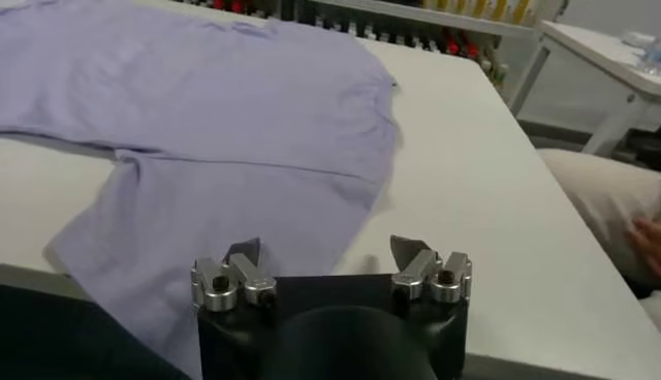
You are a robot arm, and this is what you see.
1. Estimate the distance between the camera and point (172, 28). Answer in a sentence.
The camera sees point (172, 28) at a depth of 52.5 cm.
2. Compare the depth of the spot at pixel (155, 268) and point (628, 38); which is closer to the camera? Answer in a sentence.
Of point (628, 38) and the spot at pixel (155, 268), the one nearer the lens is the spot at pixel (155, 268).
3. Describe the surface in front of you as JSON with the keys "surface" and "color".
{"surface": "table", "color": "white"}
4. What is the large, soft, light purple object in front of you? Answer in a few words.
A piece of clothing
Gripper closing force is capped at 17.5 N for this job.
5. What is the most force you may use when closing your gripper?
I may use at most 17.5 N when closing my gripper.
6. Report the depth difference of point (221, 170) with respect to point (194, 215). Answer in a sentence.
Measured from the camera, point (221, 170) sits behind point (194, 215) by 4.2 cm.
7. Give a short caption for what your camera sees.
Robot gripper beside a lavender garment
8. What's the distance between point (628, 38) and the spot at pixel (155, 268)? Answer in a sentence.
Measured point to point, point (628, 38) and the spot at pixel (155, 268) are 146.5 cm apart.
